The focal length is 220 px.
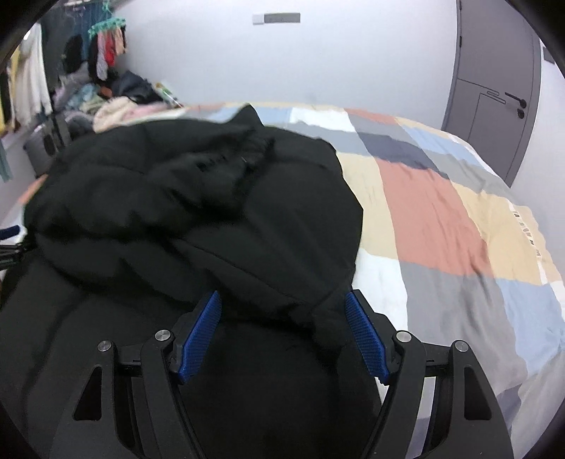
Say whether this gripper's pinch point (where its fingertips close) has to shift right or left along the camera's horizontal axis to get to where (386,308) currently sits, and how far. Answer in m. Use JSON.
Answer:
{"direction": "right", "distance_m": 0.093}

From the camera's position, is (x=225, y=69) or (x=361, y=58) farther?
(x=225, y=69)

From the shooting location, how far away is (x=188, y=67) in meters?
1.249

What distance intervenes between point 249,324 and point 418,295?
0.162 metres

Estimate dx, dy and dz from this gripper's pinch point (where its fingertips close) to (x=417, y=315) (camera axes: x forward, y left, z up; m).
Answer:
(0.031, -0.124, -0.037)

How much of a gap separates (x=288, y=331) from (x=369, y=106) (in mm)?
1724

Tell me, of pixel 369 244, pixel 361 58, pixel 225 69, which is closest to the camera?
pixel 369 244

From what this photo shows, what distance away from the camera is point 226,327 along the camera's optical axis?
0.408ft

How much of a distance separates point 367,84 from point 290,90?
23.11 inches

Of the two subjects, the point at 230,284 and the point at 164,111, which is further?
the point at 164,111

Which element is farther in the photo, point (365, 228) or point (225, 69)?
point (225, 69)

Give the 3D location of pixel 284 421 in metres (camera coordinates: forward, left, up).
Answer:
(0.083, -0.002, -0.098)

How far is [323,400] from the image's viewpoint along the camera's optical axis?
91 mm

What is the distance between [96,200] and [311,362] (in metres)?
0.176

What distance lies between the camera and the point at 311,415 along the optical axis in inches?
3.34

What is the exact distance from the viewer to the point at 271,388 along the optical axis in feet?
0.318

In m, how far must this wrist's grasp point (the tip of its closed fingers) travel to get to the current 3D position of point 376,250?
0.135

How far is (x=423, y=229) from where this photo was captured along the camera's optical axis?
0.778 feet

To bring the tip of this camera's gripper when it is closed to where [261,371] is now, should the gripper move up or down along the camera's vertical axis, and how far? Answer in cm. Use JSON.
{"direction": "down", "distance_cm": 4.0}

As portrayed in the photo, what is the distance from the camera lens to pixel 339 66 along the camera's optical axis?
115.2 cm

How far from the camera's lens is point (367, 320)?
0.080 metres

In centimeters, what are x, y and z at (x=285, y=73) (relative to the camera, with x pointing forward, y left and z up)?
(126.6, -3.7, 119.5)

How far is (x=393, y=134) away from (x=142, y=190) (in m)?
0.588

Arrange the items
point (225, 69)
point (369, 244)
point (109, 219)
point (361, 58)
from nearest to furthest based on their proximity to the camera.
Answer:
1. point (109, 219)
2. point (369, 244)
3. point (361, 58)
4. point (225, 69)

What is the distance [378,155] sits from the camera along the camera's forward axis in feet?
1.239

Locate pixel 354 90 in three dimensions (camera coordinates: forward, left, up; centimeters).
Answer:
(126.4, -54.6, 107.5)

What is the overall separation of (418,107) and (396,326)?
1.794m
